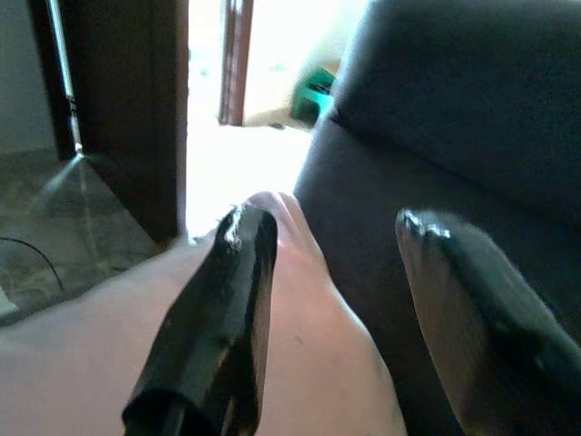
So is the spot at x=369, y=178 further from the camera than 100 cm, would you say? No
Going by depth from the camera, is the spot at x=313, y=135 the nearer one relative to the spot at x=451, y=183? No
Distance of the spot at x=554, y=125 from camera < 50 cm? Yes
Estimate how far from the lens the spot at x=180, y=54 is. Tell me briefly. It's roughly 88.1 cm from the lens.
Figure out whether the spot at x=562, y=122 or the spot at x=253, y=271 is nearer the camera. Tell me briefly. Closer: the spot at x=253, y=271
